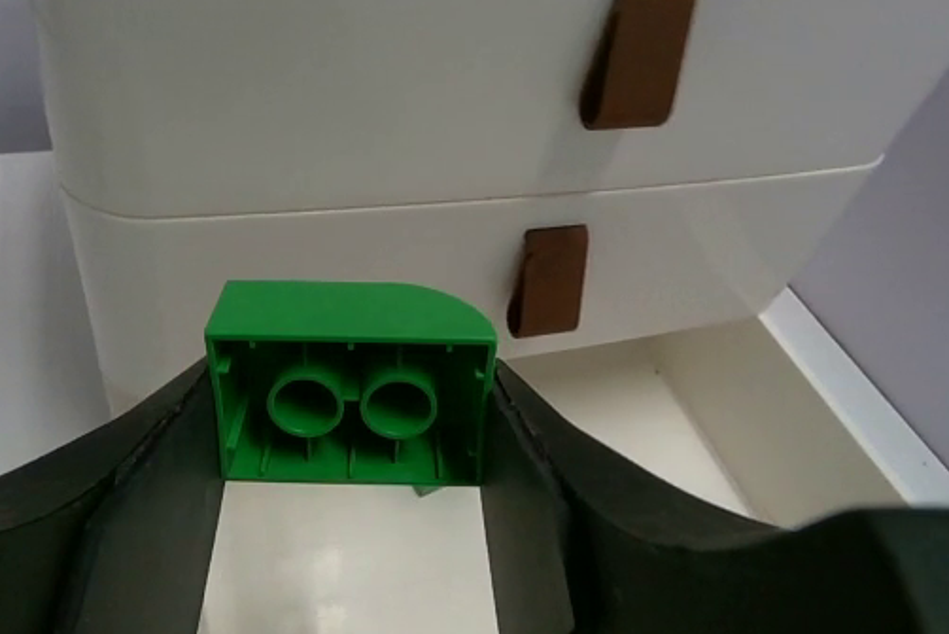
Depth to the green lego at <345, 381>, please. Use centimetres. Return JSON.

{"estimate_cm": 12.9}

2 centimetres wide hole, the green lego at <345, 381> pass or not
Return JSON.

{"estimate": false}

